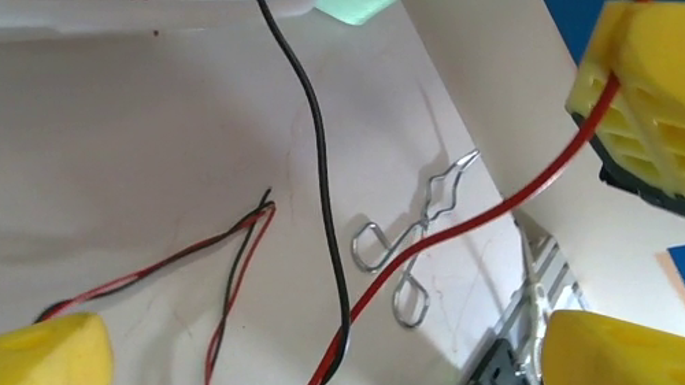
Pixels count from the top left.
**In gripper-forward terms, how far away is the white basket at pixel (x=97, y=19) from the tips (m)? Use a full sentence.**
To be level with the white basket at pixel (x=97, y=19), the gripper must still advance 0.200 metres.

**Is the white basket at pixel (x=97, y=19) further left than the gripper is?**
Yes

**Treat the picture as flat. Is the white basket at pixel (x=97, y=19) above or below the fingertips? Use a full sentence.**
The white basket at pixel (x=97, y=19) appears above the fingertips in the picture.

